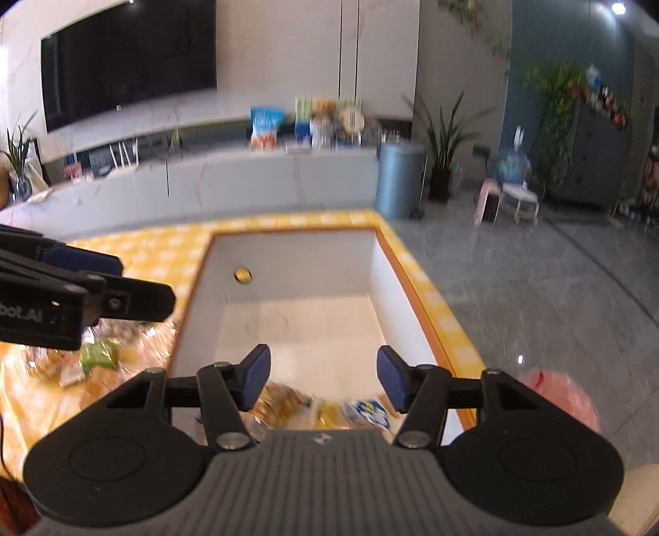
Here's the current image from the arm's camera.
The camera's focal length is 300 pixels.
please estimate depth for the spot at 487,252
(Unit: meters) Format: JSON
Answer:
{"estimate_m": 1.356}
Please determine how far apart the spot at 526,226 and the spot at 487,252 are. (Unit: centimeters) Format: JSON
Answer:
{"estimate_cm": 58.4}
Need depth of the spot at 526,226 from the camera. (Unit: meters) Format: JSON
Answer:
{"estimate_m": 1.630}
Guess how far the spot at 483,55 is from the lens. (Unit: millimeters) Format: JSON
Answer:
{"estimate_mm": 1446}
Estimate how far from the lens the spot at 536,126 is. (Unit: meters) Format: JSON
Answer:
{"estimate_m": 1.723}
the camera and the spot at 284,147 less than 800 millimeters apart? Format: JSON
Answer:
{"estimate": false}
